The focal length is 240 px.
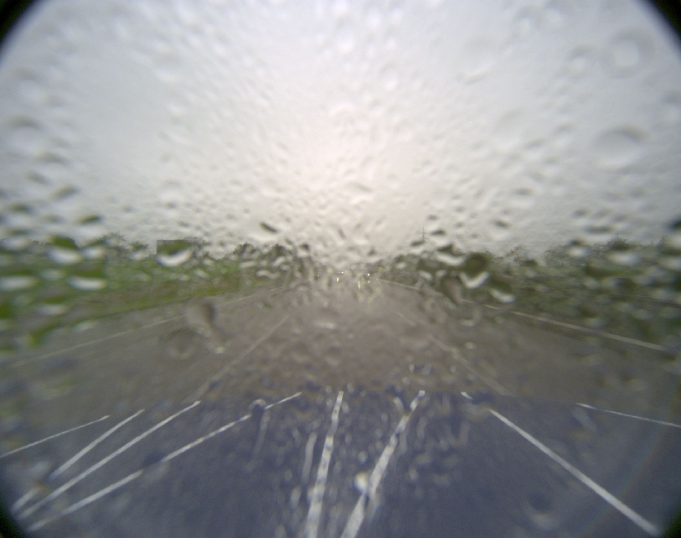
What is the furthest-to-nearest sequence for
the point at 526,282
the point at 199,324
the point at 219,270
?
the point at 219,270 > the point at 526,282 > the point at 199,324

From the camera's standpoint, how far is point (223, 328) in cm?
723

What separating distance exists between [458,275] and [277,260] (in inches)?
1700

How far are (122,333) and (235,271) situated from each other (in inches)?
1143

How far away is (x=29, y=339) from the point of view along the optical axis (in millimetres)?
6739

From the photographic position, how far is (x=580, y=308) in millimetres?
6810

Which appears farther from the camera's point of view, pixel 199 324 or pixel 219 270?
pixel 219 270

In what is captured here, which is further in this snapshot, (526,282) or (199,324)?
(526,282)

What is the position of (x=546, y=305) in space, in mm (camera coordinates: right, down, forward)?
(6827, 1134, 7975)

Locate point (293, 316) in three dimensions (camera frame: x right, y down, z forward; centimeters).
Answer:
(-177, 164, 879)

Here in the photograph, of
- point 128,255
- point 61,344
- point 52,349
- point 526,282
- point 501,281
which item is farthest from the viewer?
point 128,255

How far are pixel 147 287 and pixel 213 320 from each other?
12682 mm

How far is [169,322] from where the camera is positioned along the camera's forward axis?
8249 mm

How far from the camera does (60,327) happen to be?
7646 millimetres

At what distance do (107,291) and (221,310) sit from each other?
1064 centimetres

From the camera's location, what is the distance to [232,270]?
35639 millimetres

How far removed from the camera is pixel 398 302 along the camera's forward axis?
11435mm

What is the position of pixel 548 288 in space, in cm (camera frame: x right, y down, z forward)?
(761, 62, 879)

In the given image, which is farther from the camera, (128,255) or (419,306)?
(128,255)

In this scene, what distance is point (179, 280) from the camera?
21491 millimetres

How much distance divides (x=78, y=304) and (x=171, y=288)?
6.91 meters

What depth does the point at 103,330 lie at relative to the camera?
7343mm

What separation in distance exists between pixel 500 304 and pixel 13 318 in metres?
19.8
